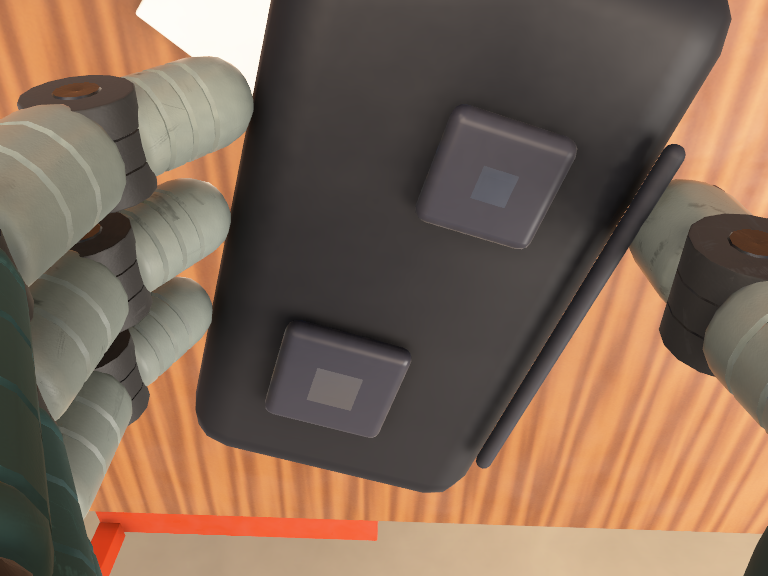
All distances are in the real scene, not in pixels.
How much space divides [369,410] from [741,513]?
0.544 m

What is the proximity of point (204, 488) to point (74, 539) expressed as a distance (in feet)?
1.848

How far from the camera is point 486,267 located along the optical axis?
203mm

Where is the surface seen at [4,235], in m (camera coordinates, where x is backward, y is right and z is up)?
(-0.118, -0.069, 0.010)

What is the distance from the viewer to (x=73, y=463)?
6.38 inches

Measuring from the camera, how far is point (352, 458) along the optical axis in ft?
0.853

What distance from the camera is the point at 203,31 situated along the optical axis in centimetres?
37.6

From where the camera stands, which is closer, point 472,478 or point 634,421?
point 634,421

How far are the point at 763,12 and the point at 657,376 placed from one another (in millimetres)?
275

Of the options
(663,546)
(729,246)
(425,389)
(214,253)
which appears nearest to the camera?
(729,246)

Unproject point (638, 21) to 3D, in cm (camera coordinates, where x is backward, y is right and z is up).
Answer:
(-16.0, 6.2, 6.5)

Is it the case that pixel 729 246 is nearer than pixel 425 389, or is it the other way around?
pixel 729 246

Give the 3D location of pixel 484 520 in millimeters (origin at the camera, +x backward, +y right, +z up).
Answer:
(-643, 99, -229)

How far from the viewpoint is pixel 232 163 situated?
42.8 centimetres

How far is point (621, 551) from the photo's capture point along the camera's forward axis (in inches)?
63.07

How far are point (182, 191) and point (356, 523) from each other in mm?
1067

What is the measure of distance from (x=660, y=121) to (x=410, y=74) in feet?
0.225

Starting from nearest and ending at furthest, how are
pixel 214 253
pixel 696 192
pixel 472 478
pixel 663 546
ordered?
pixel 696 192 → pixel 214 253 → pixel 472 478 → pixel 663 546

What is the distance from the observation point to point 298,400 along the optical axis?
231 mm

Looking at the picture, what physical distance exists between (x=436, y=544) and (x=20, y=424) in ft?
5.495

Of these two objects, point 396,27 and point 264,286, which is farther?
point 264,286

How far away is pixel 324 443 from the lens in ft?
0.839

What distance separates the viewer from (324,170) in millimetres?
187
